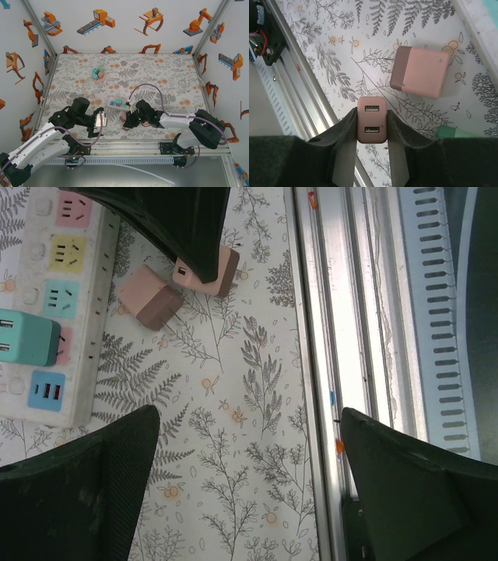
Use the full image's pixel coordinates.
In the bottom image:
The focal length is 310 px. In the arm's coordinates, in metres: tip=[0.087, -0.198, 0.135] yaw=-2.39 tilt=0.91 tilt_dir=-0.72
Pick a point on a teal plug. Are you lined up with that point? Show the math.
Teal plug: at (27, 337)
Where the gripper would land if it went straight down: (268, 399)
Gap right in the picture ~ -0.181 m
Gap up in the picture ~ 0.050 m
Picture right, in the arm's axes = (cos(yaw), sin(yaw)) = (cos(-2.39), sin(-2.39)) = (-0.731, -0.683)
Picture up, in the arm's axes = (-sin(yaw), cos(yaw)) = (0.683, -0.731)
Move = gap right * picture right + gap up * picture up = -0.181 * (-0.731, -0.683) + 0.050 * (0.683, -0.731) = (0.166, 0.087) m
Target = tip + move = (0.087, -0.198) + (0.166, 0.087) = (0.253, -0.111) m
Length of the move = sqrt(0.166**2 + 0.087**2) = 0.187 m
Lined up (within 0.02 m)? 0.187 >= 0.02, so no
